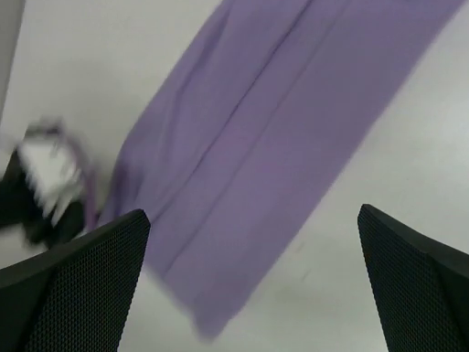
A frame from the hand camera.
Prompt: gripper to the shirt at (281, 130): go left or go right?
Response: Right.

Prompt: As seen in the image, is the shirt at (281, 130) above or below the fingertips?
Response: Above.

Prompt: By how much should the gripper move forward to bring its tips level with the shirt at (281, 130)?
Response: About 7.6 in.

